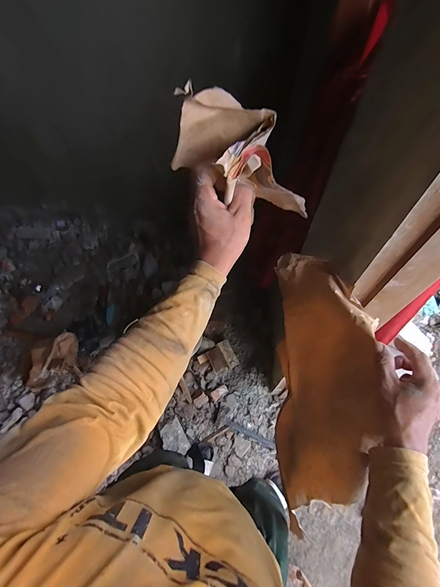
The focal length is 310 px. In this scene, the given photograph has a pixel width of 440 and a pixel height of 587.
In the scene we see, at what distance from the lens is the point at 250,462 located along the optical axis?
1192 millimetres

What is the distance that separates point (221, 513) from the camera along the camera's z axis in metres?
0.366

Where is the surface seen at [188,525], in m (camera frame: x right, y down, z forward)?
(-0.031, 0.233, 0.308)

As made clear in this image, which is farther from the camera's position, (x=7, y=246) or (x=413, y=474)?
(x=7, y=246)

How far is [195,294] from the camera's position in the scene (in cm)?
34.6

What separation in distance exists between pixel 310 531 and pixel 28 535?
48.76 inches

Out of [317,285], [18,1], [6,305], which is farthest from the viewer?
[6,305]

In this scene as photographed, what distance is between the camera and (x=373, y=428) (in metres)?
0.399

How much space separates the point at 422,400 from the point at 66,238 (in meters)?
1.818

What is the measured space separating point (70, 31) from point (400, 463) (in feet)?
5.984

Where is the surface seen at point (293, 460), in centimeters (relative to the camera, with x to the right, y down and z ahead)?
(13.0, 29.6, 54.0)

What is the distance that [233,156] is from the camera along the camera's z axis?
30.4 centimetres

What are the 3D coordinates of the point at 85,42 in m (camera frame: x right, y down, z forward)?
(-0.597, -1.112, 1.355)

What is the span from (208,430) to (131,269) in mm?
882

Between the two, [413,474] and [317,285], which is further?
[317,285]

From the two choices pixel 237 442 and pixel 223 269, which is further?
pixel 237 442

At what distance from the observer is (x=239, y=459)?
1198 mm

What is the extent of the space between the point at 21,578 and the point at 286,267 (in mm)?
508

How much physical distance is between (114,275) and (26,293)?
1.525 feet

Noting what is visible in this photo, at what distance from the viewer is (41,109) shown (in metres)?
1.559

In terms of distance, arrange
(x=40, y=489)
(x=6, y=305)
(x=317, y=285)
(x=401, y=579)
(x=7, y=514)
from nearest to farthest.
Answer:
1. (x=7, y=514)
2. (x=40, y=489)
3. (x=401, y=579)
4. (x=317, y=285)
5. (x=6, y=305)

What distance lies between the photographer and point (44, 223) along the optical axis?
1.817 meters

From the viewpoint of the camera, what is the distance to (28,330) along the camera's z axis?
1484 mm
